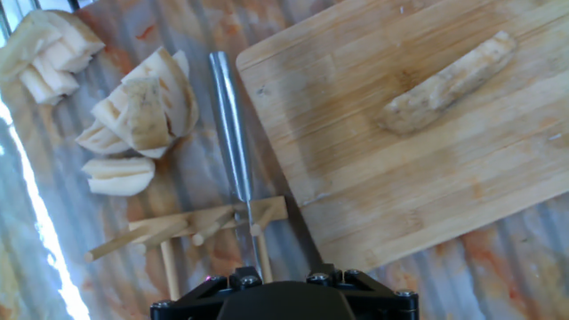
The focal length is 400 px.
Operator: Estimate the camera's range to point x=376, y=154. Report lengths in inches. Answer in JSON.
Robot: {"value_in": 14.5}
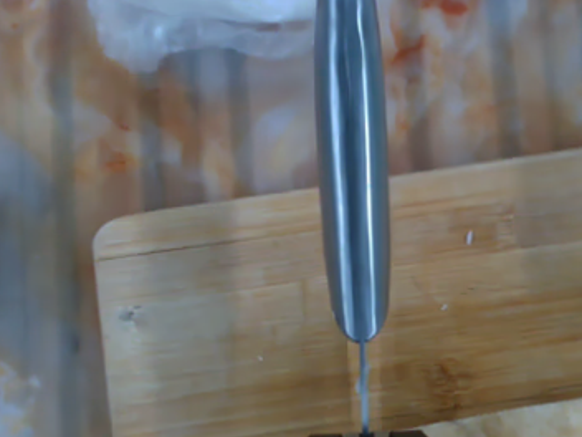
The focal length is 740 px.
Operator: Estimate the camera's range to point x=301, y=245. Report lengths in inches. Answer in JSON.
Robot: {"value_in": 12.4}
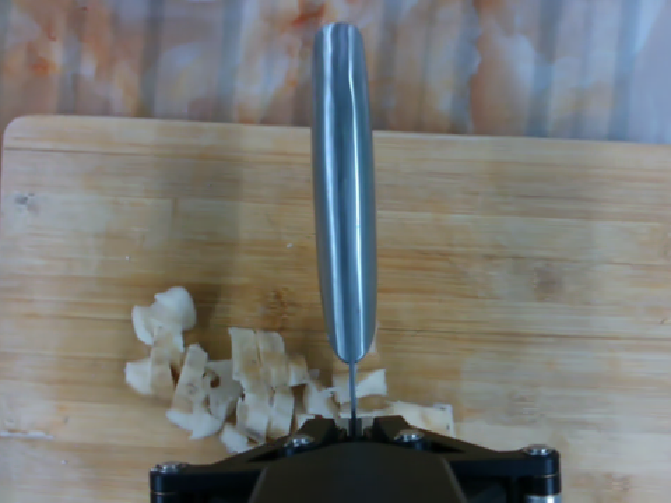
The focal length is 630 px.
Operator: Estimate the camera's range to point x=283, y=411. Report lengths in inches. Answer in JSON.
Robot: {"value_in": 11.5}
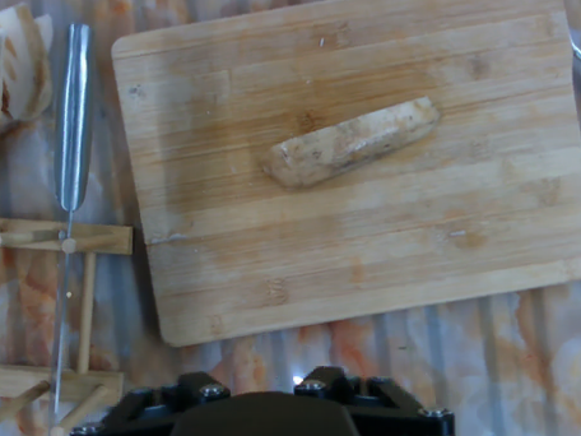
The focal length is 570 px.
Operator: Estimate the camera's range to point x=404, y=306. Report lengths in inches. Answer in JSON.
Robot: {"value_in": 17.0}
